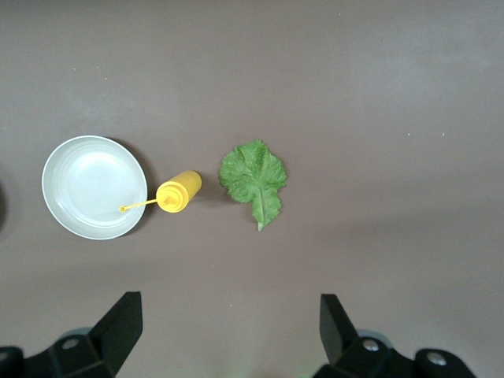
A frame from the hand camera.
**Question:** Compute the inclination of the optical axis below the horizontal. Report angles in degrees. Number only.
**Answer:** 79

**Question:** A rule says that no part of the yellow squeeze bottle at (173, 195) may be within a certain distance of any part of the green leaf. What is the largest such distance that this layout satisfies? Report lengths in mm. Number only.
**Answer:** 34

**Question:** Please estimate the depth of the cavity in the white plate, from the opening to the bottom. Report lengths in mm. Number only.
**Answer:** 18

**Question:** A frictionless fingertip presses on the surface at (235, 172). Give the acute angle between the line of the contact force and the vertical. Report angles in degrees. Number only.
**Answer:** 11

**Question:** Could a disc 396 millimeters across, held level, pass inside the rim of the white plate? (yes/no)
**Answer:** no

